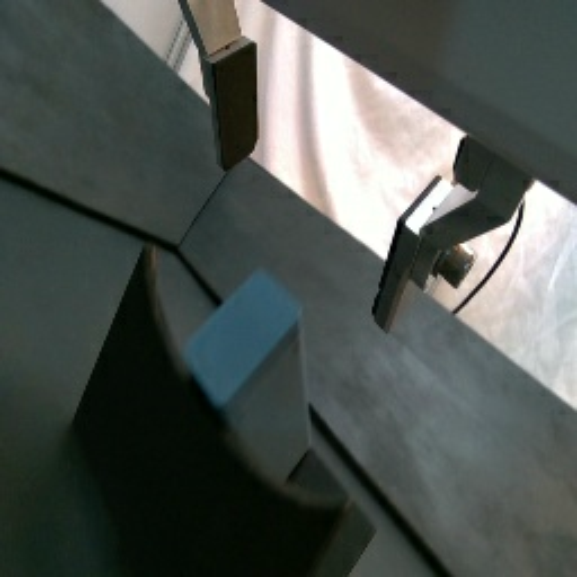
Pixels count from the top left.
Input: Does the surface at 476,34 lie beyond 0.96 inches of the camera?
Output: Yes
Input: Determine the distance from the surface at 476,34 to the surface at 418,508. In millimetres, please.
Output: Around 302 millimetres
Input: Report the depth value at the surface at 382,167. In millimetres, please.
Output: Around 626 millimetres
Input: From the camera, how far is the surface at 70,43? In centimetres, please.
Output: Around 38.6 centimetres
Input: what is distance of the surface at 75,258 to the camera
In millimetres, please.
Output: Around 297 millimetres
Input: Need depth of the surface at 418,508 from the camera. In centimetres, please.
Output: Around 29.5 centimetres
